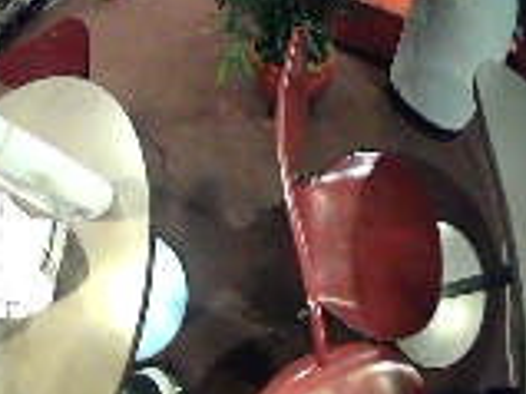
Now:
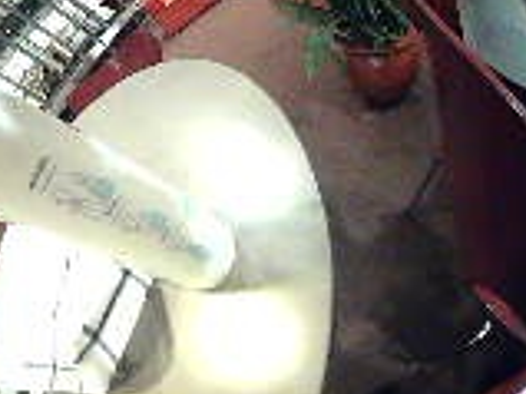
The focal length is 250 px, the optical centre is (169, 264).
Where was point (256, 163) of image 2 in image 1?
[125, 203]
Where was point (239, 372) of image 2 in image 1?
[106, 310]
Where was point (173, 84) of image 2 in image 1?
[88, 112]
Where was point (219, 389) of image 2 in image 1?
[97, 319]
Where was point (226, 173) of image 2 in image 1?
[109, 204]
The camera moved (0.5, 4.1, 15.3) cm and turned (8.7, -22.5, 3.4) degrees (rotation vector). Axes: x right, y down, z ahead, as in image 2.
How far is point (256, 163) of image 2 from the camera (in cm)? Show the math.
In image 1: (125, 203)
Lens distortion: too large to triangulate
Depth ≈ 16.1 cm
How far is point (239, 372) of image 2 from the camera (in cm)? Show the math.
In image 1: (106, 310)
Lens distortion: too large to triangulate
Depth ≈ 12.7 cm
